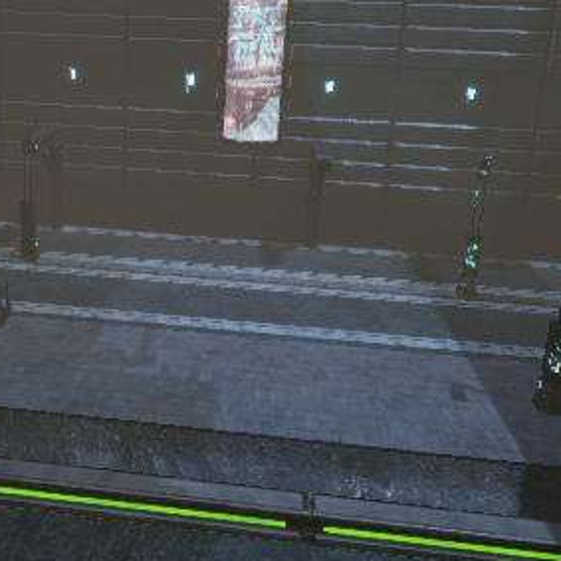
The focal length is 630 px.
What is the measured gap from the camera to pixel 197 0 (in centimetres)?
2571

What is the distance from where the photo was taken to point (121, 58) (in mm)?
26780

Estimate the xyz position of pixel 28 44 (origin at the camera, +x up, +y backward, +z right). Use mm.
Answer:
(10670, -26236, -11445)

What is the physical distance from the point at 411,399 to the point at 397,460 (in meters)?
2.49

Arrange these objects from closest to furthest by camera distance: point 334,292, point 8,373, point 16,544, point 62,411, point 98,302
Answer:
point 16,544 → point 62,411 → point 8,373 → point 98,302 → point 334,292

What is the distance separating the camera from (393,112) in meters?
28.1

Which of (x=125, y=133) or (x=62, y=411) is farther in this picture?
(x=125, y=133)

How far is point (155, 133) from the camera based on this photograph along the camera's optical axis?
27918mm

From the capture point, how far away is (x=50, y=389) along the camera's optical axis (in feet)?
56.4

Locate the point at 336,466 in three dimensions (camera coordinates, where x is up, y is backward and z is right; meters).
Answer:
(-4.29, -16.53, 1.18)

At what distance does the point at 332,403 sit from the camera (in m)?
18.1

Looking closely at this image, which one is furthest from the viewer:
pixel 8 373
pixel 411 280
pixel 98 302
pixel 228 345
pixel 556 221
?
pixel 556 221

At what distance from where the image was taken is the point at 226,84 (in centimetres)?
2673

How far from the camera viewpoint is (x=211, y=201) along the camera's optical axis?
29.4 meters

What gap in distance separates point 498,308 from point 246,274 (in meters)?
9.42

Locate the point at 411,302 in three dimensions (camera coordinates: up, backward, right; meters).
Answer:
(-0.58, -24.95, 4.68)

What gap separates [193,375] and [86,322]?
15.5 ft

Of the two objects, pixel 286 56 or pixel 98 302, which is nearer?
pixel 98 302

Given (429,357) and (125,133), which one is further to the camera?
(125,133)

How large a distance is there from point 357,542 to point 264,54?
19368 mm

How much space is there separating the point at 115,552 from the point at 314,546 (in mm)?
4232

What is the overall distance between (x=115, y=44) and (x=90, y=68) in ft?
5.57

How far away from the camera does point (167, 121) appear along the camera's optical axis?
1091 inches
